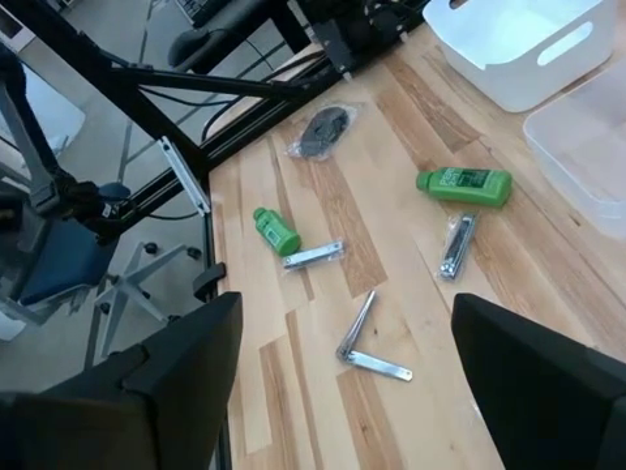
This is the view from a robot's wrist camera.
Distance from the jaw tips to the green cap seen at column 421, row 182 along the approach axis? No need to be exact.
38cm from the fingertips.
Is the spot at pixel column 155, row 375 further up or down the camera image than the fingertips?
The spot at pixel column 155, row 375 is further down in the camera image.
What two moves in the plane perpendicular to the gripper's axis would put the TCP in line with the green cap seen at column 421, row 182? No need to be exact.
It's 12cm to the right and 6cm down in the gripper's frame.
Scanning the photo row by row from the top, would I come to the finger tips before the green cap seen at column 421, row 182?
No.
